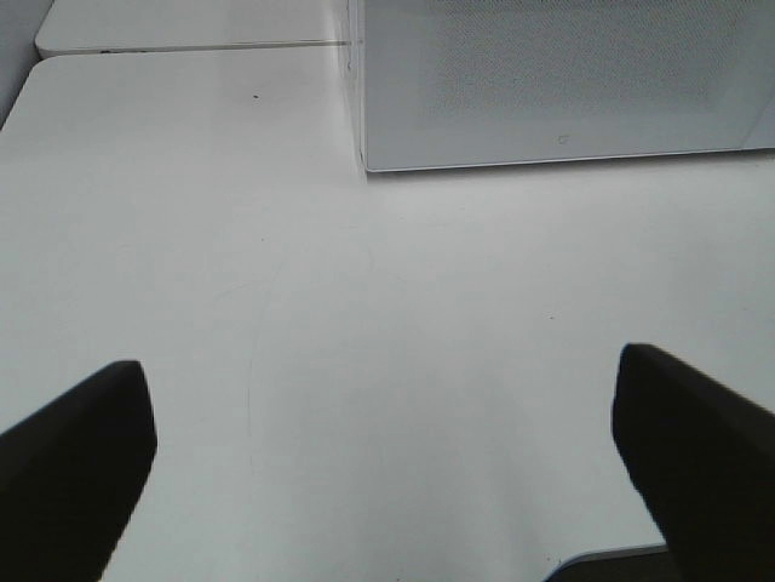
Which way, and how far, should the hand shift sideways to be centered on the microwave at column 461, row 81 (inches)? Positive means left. -2.5
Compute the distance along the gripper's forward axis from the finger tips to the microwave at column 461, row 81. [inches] 14.9
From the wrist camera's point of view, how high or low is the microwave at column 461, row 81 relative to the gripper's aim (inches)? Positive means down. -1.6
